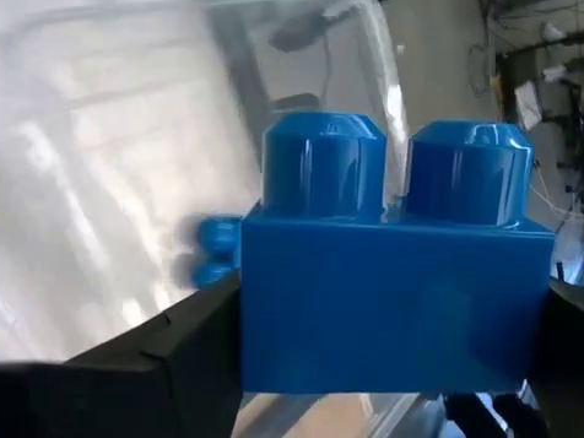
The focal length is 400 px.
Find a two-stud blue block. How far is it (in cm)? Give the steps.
Location: (394, 291)
Edges: (239, 253), (551, 253)
Size in pixels = 551 - 239 = 312 px
True size: about 6.4 cm
Distance = focal length * true size / size in pixels = 400 * 6.4 / 312 = 8.2 cm
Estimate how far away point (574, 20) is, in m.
2.930
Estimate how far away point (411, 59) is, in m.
1.979
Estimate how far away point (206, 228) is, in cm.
30.6
